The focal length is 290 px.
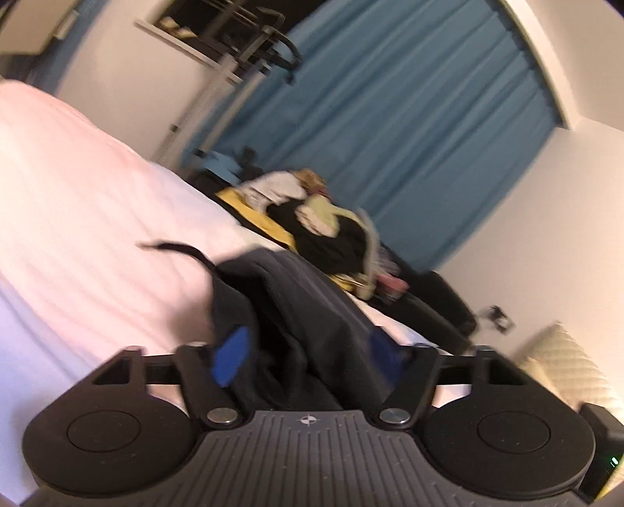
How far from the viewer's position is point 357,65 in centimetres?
120.9

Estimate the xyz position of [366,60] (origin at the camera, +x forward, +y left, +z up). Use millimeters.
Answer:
(1191, -295, 990)

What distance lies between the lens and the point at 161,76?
1107 mm

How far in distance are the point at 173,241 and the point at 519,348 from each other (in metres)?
1.609

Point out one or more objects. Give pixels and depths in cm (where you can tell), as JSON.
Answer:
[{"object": "quilted pillow", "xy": [565, 358]}, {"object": "thin black cord", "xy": [171, 247]}, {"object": "white bed", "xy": [78, 194], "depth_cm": 23.2}, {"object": "dark navy garment", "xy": [304, 304]}]

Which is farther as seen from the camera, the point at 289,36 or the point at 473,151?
the point at 473,151

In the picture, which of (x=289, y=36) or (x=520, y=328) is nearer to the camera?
(x=289, y=36)

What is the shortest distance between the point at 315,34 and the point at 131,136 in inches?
40.56

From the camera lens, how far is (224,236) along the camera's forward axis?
15.30 inches

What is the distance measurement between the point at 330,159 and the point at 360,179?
0.206m

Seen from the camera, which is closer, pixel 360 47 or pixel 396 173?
pixel 360 47

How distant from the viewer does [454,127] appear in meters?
1.418

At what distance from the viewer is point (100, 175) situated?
0.900 ft

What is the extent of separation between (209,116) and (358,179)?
2.792 ft

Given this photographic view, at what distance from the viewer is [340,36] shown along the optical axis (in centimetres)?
110.9

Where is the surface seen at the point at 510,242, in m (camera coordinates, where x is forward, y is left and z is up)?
(1.530, -1.282, 0.113)

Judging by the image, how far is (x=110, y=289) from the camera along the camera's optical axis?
0.202 metres

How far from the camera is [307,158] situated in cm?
145.2
